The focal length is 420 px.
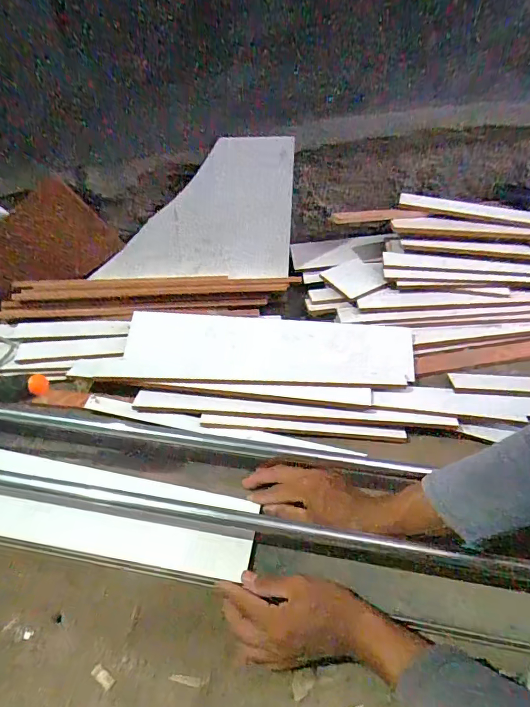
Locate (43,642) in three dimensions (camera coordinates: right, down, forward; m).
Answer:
(-0.257, 0.336, 0.455)

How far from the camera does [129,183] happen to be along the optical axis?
77.0cm

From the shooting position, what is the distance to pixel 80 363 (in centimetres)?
75.4

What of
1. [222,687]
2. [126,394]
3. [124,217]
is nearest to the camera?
[222,687]

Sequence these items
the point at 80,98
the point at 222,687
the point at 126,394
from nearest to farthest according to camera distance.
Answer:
1. the point at 222,687
2. the point at 80,98
3. the point at 126,394

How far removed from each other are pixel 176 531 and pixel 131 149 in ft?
1.963

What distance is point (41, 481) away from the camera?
49.6 cm

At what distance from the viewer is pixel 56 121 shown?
0.665 m

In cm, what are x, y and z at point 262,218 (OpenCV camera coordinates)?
(-0.5, -26.7, 86.9)

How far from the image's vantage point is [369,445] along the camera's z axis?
25.03 inches

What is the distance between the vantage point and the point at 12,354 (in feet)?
2.560

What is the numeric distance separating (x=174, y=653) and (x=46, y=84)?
759 mm

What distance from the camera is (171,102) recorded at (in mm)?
632

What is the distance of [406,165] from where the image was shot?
0.831 metres

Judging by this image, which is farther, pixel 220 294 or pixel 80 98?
pixel 220 294

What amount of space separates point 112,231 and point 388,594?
2.546 ft

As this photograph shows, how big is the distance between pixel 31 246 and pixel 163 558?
638 mm

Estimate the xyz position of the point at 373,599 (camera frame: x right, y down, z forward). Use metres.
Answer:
(0.120, 0.274, 0.446)

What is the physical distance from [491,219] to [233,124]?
1.663ft

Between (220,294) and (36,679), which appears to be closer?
(36,679)

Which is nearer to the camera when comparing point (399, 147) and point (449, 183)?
point (399, 147)

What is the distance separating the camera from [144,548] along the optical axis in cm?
48.8

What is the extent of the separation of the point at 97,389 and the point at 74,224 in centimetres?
32.6
